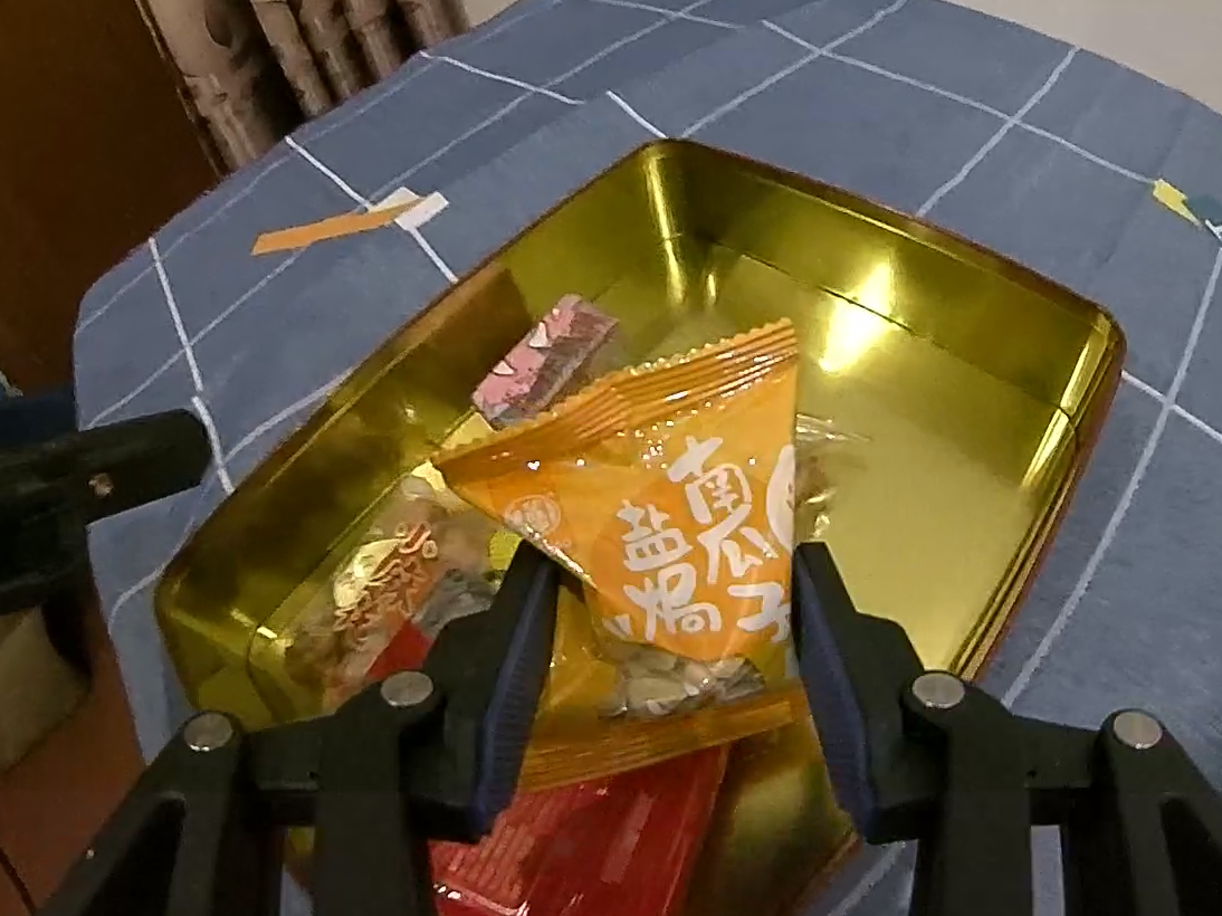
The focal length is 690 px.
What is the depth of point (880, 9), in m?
0.398
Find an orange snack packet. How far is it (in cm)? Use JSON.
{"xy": [684, 498], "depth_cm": 11.3}
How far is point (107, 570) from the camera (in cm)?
21.0
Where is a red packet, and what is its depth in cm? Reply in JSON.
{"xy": [572, 867], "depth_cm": 10.5}
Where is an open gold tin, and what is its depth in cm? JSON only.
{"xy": [684, 158], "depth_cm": 23.8}
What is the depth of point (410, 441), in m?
0.213
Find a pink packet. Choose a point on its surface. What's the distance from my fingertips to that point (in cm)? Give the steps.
Where the fingertips would meet: at (676, 565), depth ≈ 12.9 cm
Pink packet: at (550, 353), depth ≈ 20.3 cm
Ahead = object depth - fingertip depth = 20.3 - 12.9 = 7.4 cm
Right of the fingertips ≈ -3.7 cm
Down from the fingertips ≈ -4.3 cm
Total distance = √(ahead² + right² + down²) = √(7.4² + (-3.7)² + (-4.3)²) = 9.3 cm
